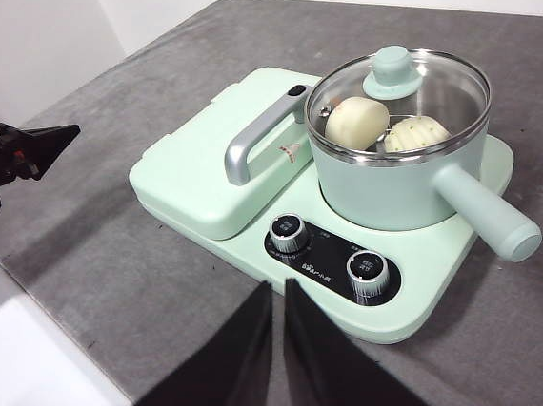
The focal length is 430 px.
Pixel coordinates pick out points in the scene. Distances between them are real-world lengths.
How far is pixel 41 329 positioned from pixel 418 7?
2.611 ft

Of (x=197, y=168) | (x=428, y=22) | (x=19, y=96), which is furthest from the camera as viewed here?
(x=19, y=96)

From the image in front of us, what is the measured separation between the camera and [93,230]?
0.570m

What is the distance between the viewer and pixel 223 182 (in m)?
0.436

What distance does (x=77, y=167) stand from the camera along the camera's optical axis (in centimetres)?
68.5

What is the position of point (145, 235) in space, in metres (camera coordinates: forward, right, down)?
(0.541, -0.158, 0.040)

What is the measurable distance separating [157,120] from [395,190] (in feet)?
1.642

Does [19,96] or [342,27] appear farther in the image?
[19,96]

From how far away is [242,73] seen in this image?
30.66 inches

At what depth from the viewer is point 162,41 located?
0.974m

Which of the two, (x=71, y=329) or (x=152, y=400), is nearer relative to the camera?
(x=152, y=400)

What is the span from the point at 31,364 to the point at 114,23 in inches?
56.47

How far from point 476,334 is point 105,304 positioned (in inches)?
14.69

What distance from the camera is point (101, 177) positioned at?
651 mm

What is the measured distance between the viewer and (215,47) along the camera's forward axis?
2.909 feet

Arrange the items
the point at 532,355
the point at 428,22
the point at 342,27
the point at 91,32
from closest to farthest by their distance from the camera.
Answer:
the point at 532,355 → the point at 428,22 → the point at 342,27 → the point at 91,32

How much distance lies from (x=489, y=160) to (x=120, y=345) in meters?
0.409

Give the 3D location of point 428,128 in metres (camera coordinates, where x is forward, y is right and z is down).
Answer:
(0.374, 0.137, -0.065)

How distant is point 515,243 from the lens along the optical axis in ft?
0.925

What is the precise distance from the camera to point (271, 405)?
363 millimetres

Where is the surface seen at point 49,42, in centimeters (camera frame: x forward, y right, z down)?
(146.2, -75.5, -54.8)

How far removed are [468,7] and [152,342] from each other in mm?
738

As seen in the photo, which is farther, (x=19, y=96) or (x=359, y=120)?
(x=19, y=96)
